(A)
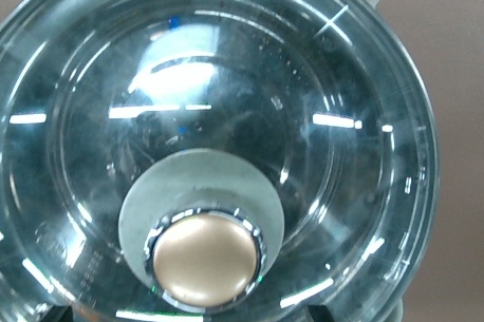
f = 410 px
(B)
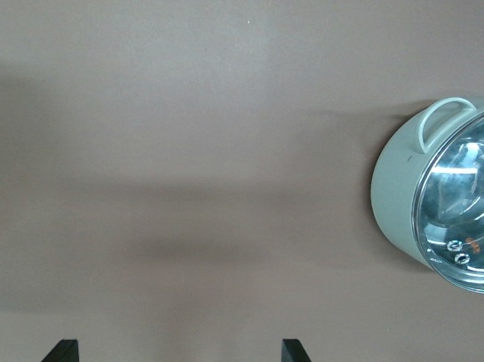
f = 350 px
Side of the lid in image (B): right.
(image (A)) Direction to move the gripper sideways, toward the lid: left.
